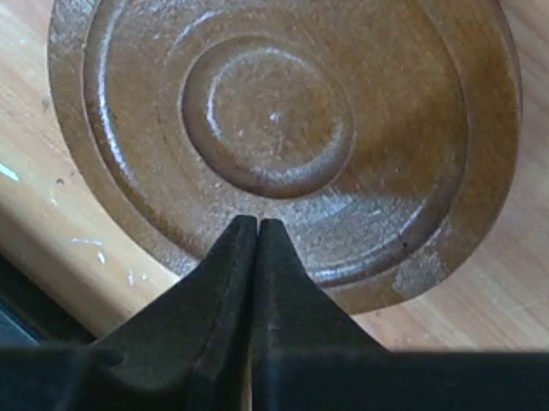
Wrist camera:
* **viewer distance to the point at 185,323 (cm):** 8.9
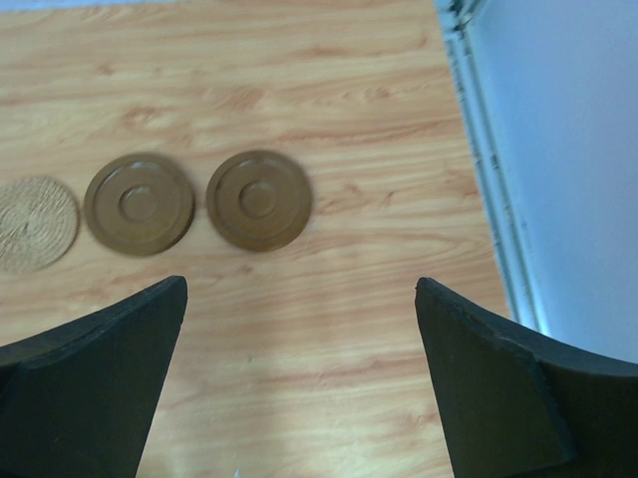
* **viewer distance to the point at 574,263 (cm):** 38.2
